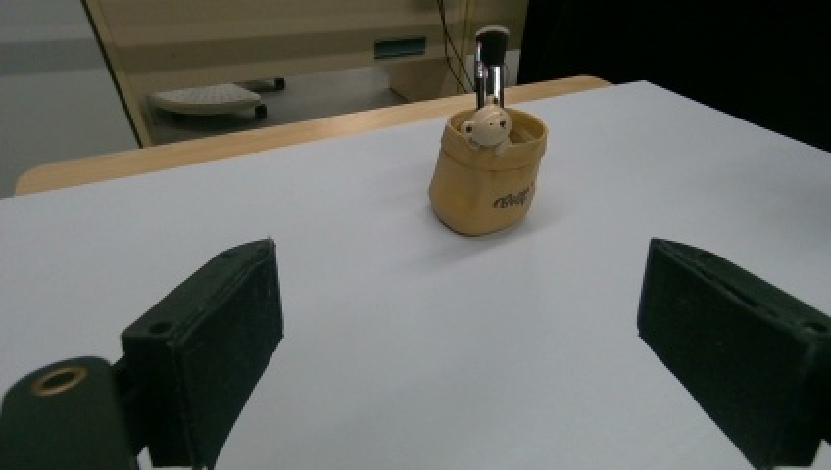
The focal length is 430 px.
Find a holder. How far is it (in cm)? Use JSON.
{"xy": [487, 171], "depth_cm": 29.8}
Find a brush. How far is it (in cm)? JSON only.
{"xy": [490, 61], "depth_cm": 33.0}
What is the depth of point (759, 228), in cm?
36.5
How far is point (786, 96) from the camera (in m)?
1.065
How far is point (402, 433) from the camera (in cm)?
21.0
